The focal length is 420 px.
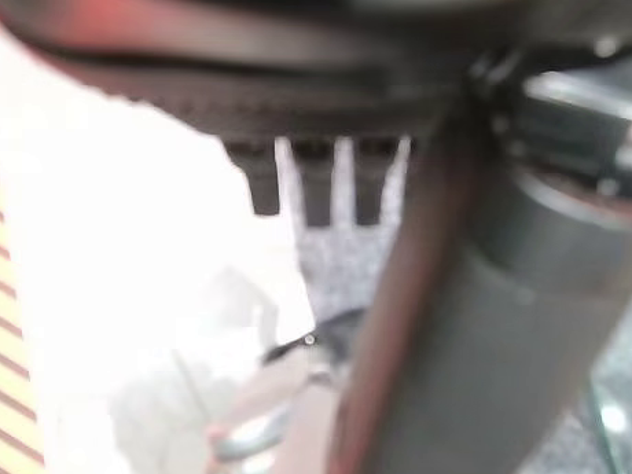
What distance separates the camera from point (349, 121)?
0.223ft

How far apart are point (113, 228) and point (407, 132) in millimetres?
662

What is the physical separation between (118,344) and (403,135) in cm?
65.1

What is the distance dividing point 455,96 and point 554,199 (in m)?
0.020

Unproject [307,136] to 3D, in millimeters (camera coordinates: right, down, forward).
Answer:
(-1, -19, 79)

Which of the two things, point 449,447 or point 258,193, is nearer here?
point 449,447

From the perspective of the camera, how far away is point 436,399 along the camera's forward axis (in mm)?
64

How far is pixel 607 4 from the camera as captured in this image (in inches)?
1.68

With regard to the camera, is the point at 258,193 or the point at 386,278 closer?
the point at 386,278

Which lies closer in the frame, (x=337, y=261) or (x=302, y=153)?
(x=302, y=153)

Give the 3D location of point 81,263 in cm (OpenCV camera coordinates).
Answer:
(-34.2, 4.0, 64.4)

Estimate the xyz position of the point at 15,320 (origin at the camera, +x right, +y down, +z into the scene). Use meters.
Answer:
(-0.427, 0.121, 0.629)

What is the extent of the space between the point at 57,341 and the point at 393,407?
0.685 metres

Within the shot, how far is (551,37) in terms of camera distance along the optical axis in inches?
1.80

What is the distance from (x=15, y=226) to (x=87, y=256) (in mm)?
113

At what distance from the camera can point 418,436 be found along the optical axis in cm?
7.0

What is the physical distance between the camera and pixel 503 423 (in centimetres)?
6.3

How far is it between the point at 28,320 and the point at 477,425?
719 millimetres

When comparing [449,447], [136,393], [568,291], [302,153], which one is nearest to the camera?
[568,291]

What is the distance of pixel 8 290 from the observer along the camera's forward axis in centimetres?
63.7

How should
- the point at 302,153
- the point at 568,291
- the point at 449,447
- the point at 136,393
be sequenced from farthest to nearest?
the point at 136,393 → the point at 302,153 → the point at 449,447 → the point at 568,291

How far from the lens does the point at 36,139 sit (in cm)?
67.4

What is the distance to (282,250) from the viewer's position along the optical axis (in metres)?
0.649
